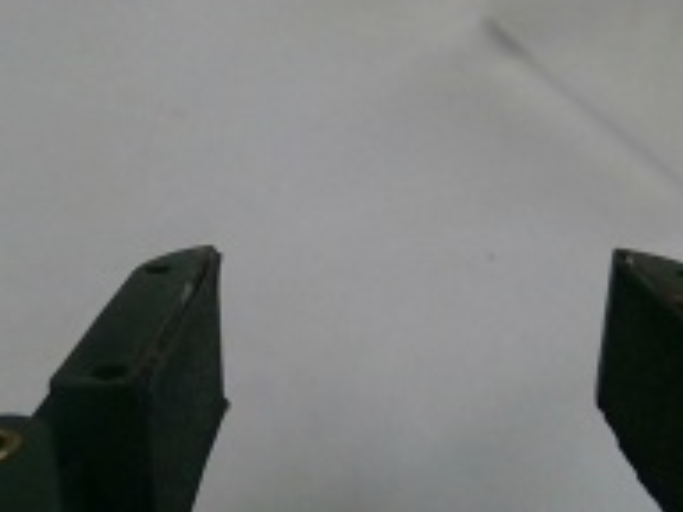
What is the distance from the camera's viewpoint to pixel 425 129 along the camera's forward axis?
0.767 feet

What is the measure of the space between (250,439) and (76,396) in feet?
0.325

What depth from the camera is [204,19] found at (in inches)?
10.72

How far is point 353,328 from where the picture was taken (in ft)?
0.607

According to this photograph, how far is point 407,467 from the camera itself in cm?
16.1

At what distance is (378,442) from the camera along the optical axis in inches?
6.49

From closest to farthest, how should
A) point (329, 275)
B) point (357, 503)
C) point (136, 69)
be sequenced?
point (357, 503) → point (329, 275) → point (136, 69)

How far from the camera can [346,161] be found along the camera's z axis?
22.4 cm

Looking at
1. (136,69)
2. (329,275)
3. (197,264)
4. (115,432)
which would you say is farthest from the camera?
(136,69)

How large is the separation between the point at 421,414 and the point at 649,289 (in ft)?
0.285

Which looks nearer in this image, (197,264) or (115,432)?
(115,432)

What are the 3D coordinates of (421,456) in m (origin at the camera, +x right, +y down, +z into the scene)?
(0.017, 0.042, 0.163)

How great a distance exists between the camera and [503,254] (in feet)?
0.659

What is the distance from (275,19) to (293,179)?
0.270 feet

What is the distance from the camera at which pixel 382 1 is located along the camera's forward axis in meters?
0.280

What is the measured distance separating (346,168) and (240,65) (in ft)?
0.199

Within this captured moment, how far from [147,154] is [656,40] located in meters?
0.144

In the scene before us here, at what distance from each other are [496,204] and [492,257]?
20 mm

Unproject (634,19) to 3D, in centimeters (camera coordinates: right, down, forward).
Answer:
(7.9, -6.4, 20.8)

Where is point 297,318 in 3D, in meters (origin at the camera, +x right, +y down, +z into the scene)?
(-0.011, 0.015, 0.186)

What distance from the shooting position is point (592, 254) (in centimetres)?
20.1

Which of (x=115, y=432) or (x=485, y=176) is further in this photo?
(x=485, y=176)

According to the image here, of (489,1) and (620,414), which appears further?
(489,1)
